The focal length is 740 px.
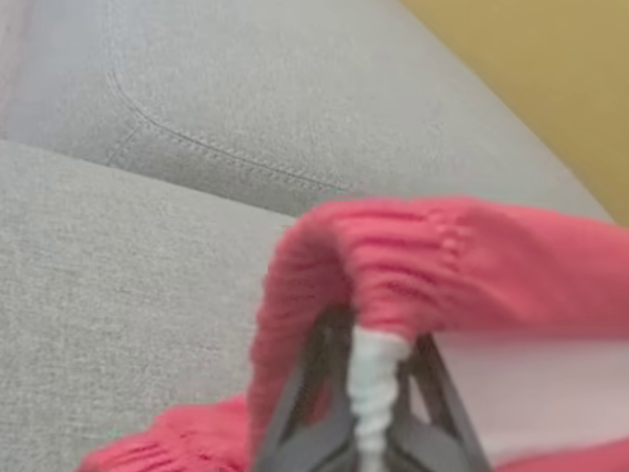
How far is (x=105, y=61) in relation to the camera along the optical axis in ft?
1.834

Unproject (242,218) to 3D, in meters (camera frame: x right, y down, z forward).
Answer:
(-0.032, -0.008, 0.340)

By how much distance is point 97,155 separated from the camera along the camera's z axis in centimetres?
50.4

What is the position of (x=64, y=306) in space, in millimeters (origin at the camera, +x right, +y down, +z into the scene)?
(-74, 21, 224)

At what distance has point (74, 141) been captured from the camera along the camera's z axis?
51.5 cm

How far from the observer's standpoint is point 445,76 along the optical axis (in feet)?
2.823

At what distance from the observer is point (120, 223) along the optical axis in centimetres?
28.2

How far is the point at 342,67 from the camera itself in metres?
0.669

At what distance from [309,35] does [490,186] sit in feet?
0.760

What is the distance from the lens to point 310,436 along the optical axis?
0.261 feet

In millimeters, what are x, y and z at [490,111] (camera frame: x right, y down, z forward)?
(201, -141, 834)

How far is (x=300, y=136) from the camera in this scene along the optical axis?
0.541 m

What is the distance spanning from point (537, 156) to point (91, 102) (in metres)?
0.472

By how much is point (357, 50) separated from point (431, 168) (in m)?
0.198

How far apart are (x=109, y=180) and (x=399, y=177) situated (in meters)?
0.291

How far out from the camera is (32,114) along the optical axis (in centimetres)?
58.3
